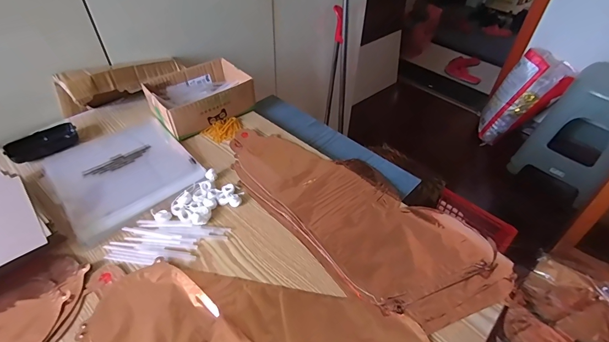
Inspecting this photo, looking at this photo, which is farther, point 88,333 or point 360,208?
point 360,208

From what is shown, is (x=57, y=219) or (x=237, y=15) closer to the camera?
(x=57, y=219)

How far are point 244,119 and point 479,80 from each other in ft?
7.501

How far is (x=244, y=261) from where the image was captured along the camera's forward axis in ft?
1.545

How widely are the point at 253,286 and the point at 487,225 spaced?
2.195 ft

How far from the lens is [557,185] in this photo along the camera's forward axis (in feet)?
5.553

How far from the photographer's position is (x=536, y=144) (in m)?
1.658

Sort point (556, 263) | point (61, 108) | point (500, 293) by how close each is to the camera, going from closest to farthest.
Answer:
point (500, 293)
point (61, 108)
point (556, 263)

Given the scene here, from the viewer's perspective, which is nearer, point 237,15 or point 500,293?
point 500,293

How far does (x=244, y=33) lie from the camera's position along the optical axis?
100.7 cm

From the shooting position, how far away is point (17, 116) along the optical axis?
641 millimetres

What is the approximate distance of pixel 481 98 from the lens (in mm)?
2334

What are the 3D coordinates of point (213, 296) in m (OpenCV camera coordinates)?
(-0.115, 0.160, 0.429)

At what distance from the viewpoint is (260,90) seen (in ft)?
3.692

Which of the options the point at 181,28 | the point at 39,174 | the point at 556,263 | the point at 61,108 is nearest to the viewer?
the point at 39,174

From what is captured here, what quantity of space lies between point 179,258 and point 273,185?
18.5cm

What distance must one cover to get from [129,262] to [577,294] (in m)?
0.912

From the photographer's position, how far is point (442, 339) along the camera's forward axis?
40.2 cm

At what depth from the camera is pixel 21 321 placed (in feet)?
1.323

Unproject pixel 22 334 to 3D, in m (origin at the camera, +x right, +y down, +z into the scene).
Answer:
(-0.327, 0.190, 0.392)

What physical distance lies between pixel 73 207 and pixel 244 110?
1.133 feet

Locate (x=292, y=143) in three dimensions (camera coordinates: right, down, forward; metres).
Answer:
(-0.024, -0.052, 0.641)

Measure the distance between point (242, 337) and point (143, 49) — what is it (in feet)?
2.822
